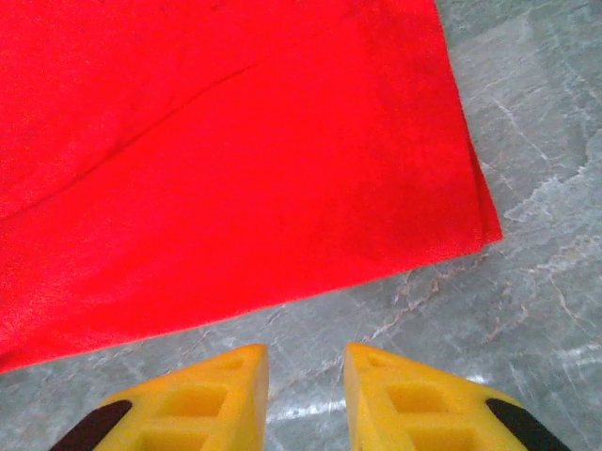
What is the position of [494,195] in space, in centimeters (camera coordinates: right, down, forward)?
(6.6, -0.9, 12.8)

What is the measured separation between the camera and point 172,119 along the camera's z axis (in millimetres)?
163

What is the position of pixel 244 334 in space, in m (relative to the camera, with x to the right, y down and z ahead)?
(-0.028, 0.051, 0.168)

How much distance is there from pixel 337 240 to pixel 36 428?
0.754ft

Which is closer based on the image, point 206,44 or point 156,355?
point 206,44

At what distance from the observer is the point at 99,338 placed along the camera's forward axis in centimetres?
19.0

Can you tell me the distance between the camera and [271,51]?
145 mm

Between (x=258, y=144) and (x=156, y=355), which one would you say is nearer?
(x=258, y=144)

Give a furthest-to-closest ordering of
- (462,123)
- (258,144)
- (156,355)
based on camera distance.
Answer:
(156,355) → (258,144) → (462,123)

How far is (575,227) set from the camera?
12.2 centimetres

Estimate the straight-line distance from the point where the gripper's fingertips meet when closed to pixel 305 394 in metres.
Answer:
0.080

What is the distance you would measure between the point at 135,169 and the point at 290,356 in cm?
11.2

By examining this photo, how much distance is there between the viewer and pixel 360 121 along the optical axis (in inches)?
5.41

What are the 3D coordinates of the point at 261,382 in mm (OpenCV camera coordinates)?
(-9, 35, 79)

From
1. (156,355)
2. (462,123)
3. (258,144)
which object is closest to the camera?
(462,123)

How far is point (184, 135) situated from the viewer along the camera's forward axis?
16.2 centimetres

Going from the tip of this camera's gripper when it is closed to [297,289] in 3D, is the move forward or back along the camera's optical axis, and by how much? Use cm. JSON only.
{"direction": "forward", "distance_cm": 6.1}

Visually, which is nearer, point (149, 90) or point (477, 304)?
point (477, 304)

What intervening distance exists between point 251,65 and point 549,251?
0.429ft

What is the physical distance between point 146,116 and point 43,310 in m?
0.125

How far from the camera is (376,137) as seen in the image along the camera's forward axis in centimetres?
13.6

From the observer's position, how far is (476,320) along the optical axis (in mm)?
135

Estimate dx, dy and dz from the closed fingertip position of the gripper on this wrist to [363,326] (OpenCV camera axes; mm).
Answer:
(23, 7, 56)

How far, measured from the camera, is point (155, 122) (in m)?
0.166

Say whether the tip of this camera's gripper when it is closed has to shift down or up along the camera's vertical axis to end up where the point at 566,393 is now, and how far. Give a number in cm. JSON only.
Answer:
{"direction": "down", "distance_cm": 2.5}

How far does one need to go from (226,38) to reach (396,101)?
7.5cm

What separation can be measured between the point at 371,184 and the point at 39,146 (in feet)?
0.570
